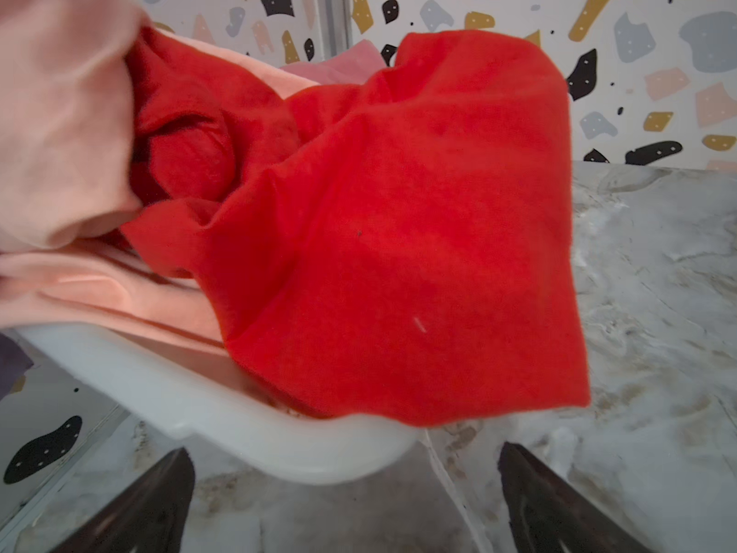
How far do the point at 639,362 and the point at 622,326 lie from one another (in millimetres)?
27

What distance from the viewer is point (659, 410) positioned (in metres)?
0.181

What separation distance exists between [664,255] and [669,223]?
5.1 centimetres

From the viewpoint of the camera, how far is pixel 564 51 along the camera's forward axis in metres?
0.363

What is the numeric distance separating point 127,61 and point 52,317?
9.1cm

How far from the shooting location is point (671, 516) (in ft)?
0.480

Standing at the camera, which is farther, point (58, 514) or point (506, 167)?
point (58, 514)

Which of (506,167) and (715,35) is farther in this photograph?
(715,35)

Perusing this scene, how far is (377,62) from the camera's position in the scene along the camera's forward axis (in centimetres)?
31.4

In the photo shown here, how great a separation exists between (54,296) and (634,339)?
30.8 cm

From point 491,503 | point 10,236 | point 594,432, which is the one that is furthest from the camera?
point 594,432

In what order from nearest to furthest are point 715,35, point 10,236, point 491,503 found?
point 10,236 < point 491,503 < point 715,35

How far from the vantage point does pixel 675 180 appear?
1.146 feet

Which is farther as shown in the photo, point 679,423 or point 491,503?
point 679,423

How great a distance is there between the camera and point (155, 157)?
4.32 inches

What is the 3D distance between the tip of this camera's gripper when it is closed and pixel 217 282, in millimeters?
67

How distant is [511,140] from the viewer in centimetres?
10.9

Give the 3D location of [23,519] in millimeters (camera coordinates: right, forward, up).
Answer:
(-199, 159, -130)

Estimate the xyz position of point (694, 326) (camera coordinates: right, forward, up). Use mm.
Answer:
(215, 220, -31)

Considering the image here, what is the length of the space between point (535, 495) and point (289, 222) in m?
0.101

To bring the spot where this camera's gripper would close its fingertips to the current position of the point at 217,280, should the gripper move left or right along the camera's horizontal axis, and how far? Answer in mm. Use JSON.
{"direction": "left", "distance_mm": 41}

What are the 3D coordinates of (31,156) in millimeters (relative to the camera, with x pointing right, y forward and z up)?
(-103, 89, 34)

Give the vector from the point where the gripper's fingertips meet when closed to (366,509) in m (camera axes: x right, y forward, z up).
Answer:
(0.006, 0.059, -0.054)

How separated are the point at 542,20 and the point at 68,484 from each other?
0.545 meters

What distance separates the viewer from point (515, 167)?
0.104m

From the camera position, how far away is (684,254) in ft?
0.885

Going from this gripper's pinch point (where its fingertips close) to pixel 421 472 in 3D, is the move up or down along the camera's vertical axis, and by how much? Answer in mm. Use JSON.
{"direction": "down", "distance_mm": 42}
